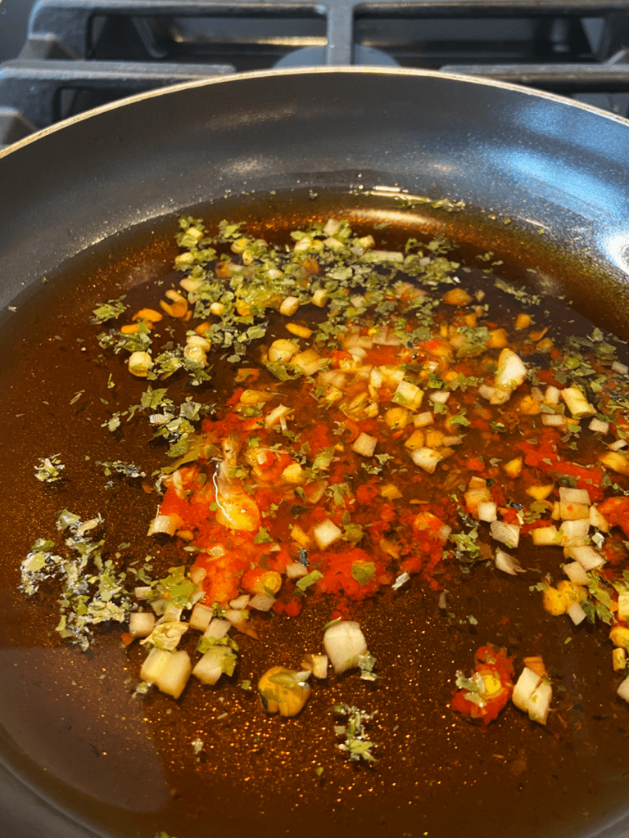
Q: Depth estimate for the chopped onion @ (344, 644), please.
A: 8 in
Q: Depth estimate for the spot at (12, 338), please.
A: 10 in
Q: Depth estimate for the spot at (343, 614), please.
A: 8 in
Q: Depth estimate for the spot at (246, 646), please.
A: 8 in
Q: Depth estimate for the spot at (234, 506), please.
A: 9 in
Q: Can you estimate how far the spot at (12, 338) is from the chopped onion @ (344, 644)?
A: 6 in
